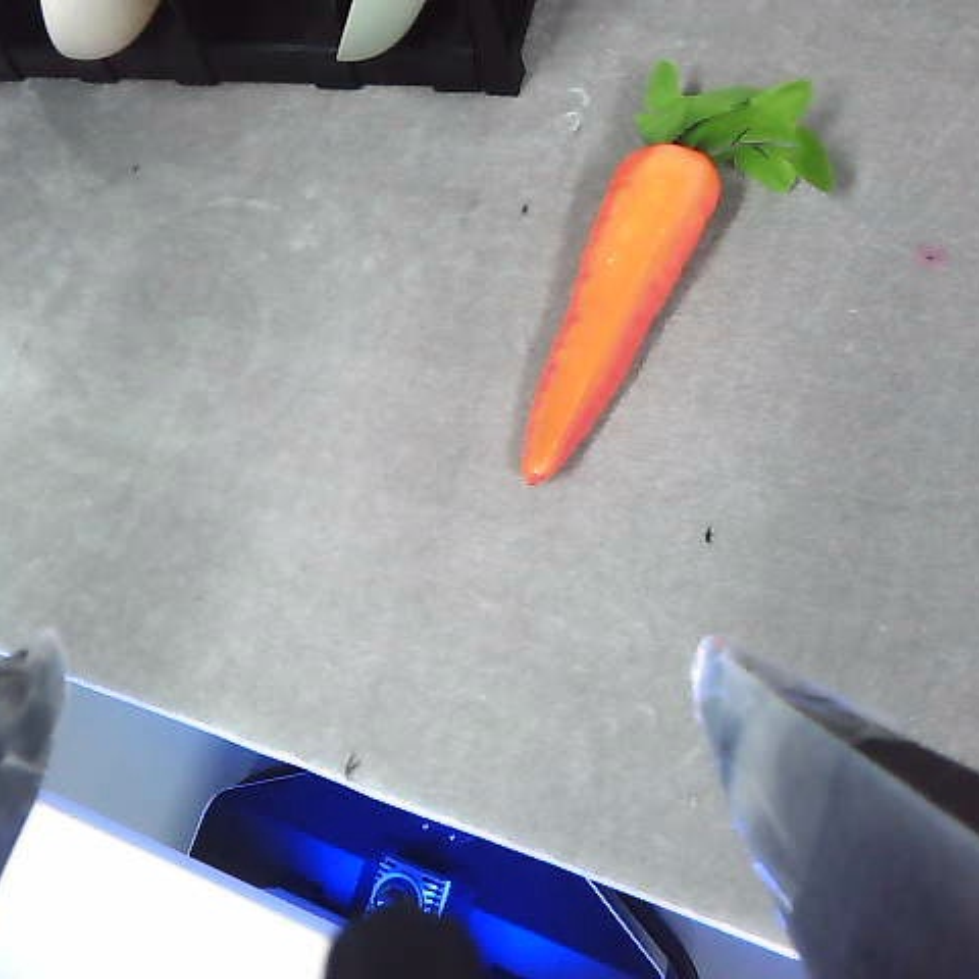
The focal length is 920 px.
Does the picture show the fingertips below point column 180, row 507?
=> Yes.
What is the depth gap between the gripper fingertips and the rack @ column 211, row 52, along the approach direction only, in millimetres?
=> It's 400 millimetres.
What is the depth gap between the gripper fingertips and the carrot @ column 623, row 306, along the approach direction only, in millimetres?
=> It's 236 millimetres.
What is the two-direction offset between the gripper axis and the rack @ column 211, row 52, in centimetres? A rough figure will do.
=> Move 9 centimetres to the left and 11 centimetres up.
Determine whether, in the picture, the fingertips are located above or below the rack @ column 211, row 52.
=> The fingertips appear below the rack @ column 211, row 52 in the picture.
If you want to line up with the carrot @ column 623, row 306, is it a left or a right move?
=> Right, judging by the image.
